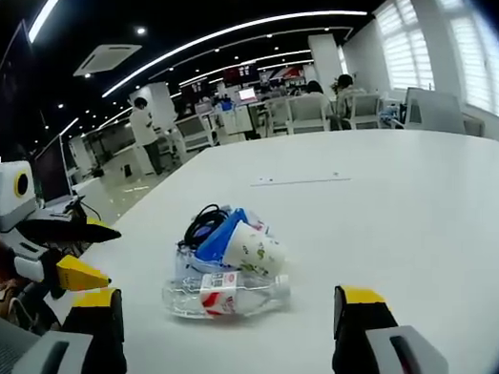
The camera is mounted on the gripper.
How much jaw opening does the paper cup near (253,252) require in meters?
0.057
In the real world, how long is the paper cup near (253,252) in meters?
0.084
